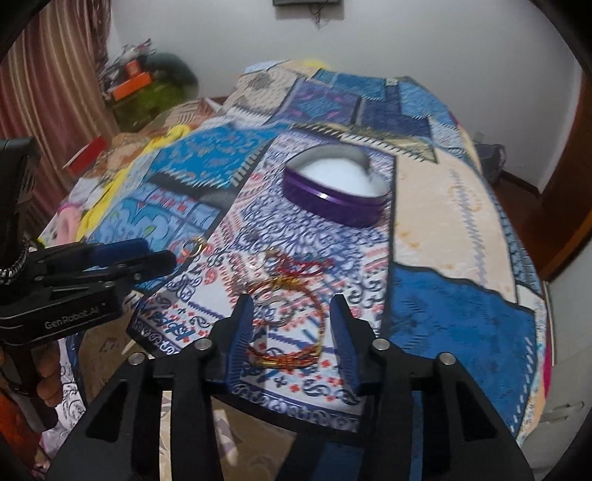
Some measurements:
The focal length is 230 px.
the point at column 298, row 365 distance from lens: 11.5cm
the point at column 236, row 58 distance from viewpoint: 115.7cm
camera-to-point at column 207, row 158 distance: 29.3cm
the point at column 156, row 261 camera distance: 14.0cm
the point at column 360, row 403 camera range: 9.1cm
the point at column 276, row 385 z distance from camera: 10.6cm
